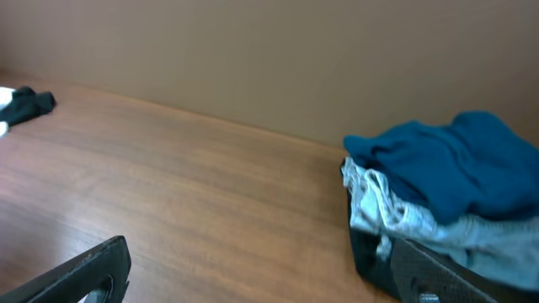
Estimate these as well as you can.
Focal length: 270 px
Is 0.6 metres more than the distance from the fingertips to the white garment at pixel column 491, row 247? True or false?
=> true
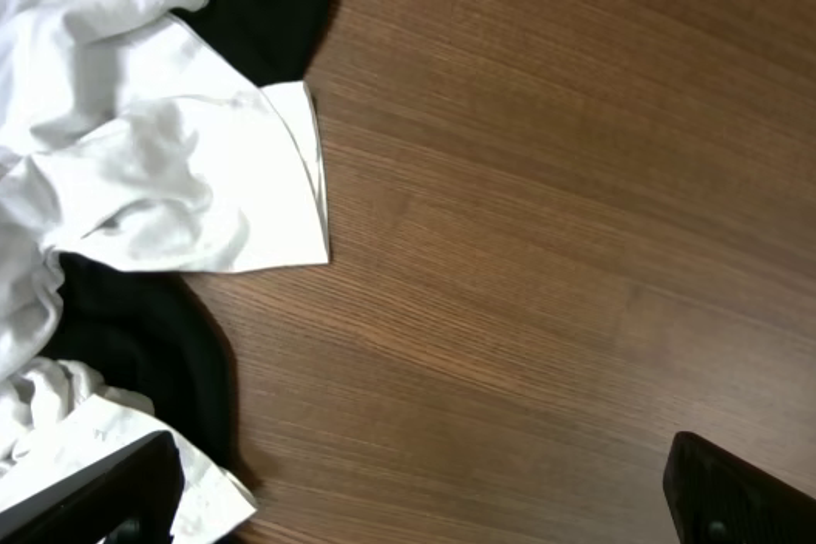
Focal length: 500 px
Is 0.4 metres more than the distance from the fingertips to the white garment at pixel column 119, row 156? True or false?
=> true
